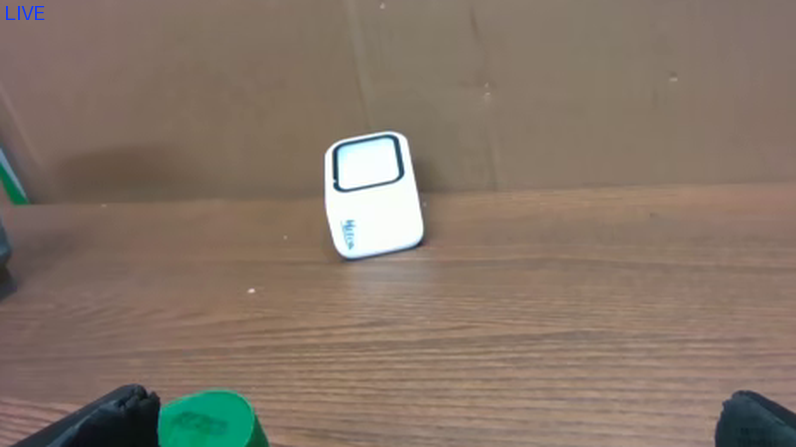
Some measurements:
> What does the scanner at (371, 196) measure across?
Approximately 89 mm
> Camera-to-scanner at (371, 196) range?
Approximately 536 mm
